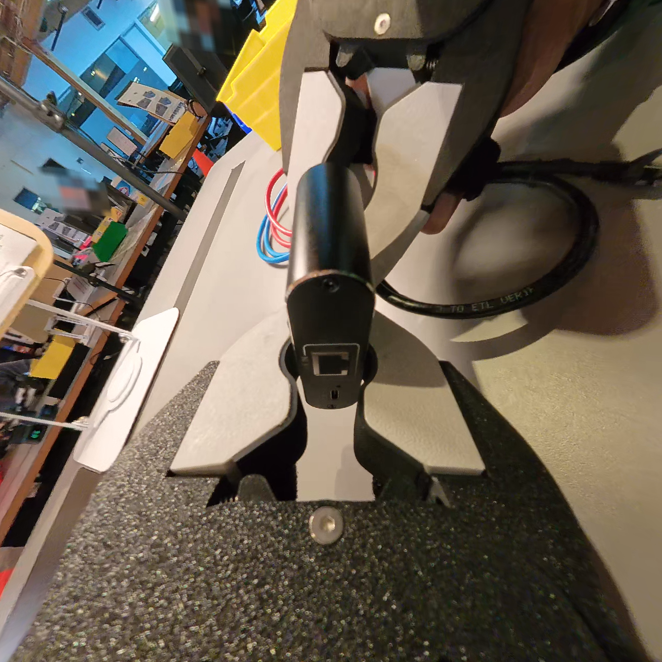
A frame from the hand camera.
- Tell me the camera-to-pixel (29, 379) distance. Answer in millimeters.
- 1495 mm
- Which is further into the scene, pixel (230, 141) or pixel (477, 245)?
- pixel (230, 141)
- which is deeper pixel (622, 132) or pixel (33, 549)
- pixel (33, 549)
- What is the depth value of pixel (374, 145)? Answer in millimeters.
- 116 mm
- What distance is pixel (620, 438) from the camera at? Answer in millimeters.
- 106 mm
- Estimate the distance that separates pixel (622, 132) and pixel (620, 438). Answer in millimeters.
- 161 mm
